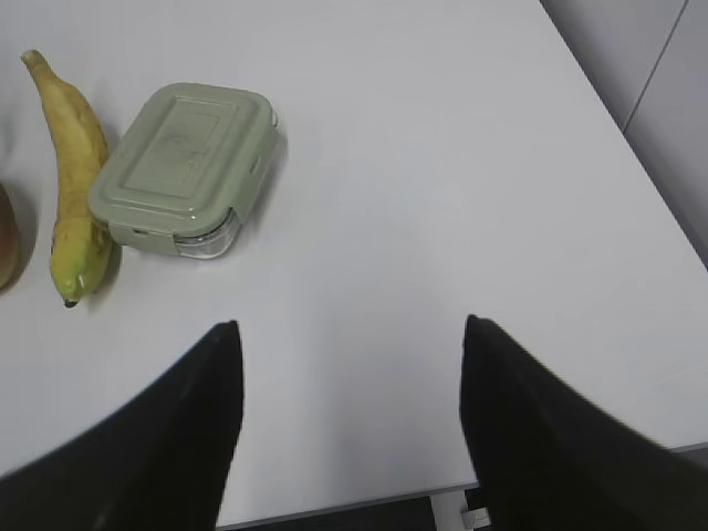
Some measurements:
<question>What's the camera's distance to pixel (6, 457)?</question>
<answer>32.9 centimeters</answer>
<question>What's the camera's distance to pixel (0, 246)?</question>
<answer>37.8 centimeters</answer>
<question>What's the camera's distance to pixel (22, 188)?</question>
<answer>44.9 centimeters</answer>
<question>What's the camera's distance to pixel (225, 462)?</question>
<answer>10.6 centimeters</answer>
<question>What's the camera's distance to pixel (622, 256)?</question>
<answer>39.3 centimeters</answer>
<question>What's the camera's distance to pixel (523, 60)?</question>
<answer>52.1 centimeters</answer>
